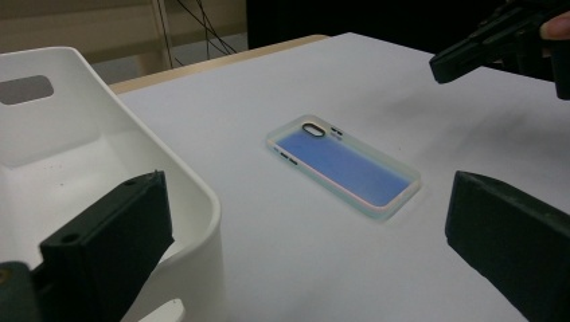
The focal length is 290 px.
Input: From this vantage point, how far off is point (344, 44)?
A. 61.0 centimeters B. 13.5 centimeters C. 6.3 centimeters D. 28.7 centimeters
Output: A
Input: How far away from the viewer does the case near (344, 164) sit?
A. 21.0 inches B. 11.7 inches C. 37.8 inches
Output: B
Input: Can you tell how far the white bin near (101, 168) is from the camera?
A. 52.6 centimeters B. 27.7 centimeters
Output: B
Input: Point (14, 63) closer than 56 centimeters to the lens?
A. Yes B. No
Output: A
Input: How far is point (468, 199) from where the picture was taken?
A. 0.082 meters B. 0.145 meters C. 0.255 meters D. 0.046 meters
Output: A
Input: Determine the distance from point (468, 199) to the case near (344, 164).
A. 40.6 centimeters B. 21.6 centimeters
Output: B
